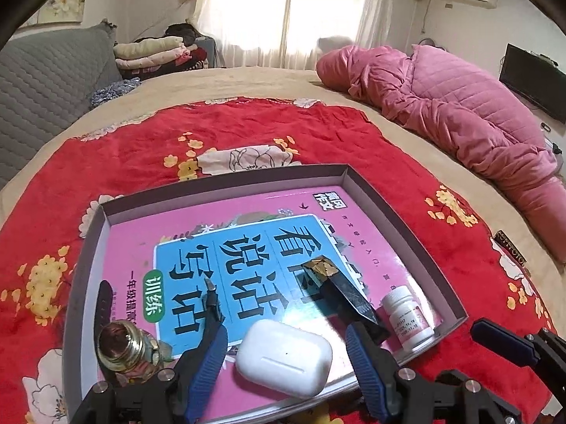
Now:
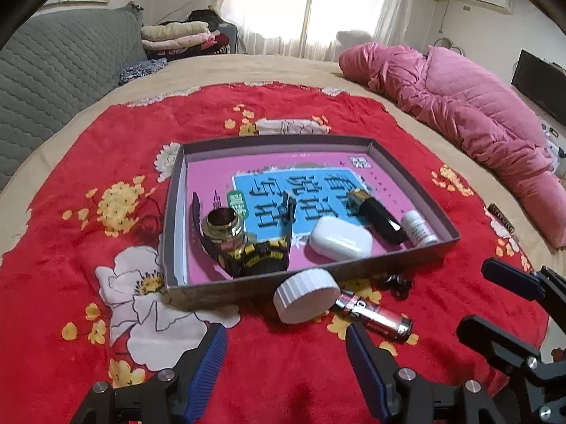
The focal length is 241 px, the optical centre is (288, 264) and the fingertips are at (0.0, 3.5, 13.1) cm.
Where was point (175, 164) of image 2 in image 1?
[86, 239]
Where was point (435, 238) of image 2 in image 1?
[430, 330]
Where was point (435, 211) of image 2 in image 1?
[432, 272]
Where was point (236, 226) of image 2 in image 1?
[131, 355]
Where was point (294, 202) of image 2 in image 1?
[216, 298]
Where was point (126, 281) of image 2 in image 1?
[48, 396]
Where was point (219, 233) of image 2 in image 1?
[111, 364]
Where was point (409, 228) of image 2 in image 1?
[394, 317]
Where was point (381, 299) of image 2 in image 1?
out of view
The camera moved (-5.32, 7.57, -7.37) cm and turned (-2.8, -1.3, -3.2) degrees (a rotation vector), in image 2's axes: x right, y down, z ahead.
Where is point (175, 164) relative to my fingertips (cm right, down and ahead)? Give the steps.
In image 1: (86, 239)
Lens distortion: too large to triangulate
Depth by eye ~ 24.2 cm
Right of the camera ~ -13.3 cm
Down from the camera ~ -11.8 cm
Offset = (right, down, depth) - fingertips = (-13.3, -11.8, 24.2) - (0.0, 3.5, 13.1) = (-13.3, -15.3, 11.1) cm
Would the fingertips close on that exact spot? no
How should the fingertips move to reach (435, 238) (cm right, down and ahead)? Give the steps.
In image 1: (430, 330)
Lens distortion: too large to triangulate
Depth by eye ~ 22.1 cm
Right of the camera ~ 15.7 cm
Down from the camera ~ -2.8 cm
Offset = (right, down, depth) - fingertips = (15.7, -2.8, 22.1) - (0.0, 3.5, 13.1) = (15.7, -6.3, 9.0) cm
Would the fingertips close on that exact spot? no
